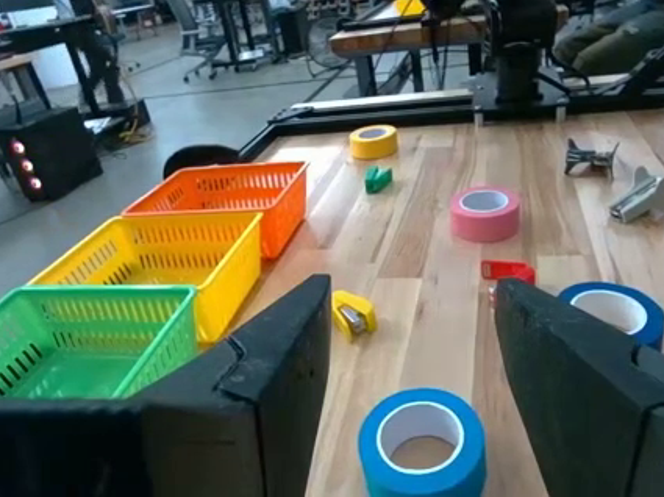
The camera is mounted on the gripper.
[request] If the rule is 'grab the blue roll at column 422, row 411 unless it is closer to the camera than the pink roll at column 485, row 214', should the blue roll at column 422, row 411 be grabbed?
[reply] no
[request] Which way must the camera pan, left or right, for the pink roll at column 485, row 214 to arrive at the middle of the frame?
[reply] right
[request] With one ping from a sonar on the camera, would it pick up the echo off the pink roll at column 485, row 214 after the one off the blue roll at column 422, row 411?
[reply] yes
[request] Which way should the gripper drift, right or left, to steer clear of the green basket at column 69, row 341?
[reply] right
